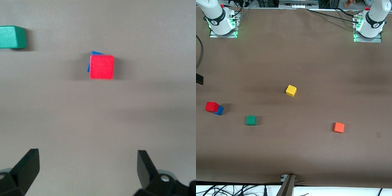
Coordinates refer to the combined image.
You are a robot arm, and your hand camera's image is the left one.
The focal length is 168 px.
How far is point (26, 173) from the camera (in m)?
0.123
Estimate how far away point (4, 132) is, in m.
0.502
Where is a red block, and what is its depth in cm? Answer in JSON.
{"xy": [101, 67], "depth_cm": 35.3}
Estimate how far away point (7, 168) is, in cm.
53.6
